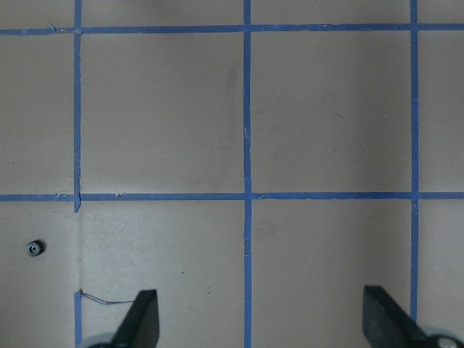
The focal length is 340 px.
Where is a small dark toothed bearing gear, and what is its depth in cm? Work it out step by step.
Location: (36, 246)
Opposite edges: (27, 251), (44, 245)
Size in the image = √((44 - 27)² + (251 - 245)²) = 18 px
Actual size ≈ 2.5 cm
Distance = focal length · actual size / size in the image = 340 · 2.5 / 18 = 47.2 cm
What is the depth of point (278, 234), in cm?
48.4
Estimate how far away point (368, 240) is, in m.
0.482
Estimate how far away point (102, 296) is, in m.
0.489
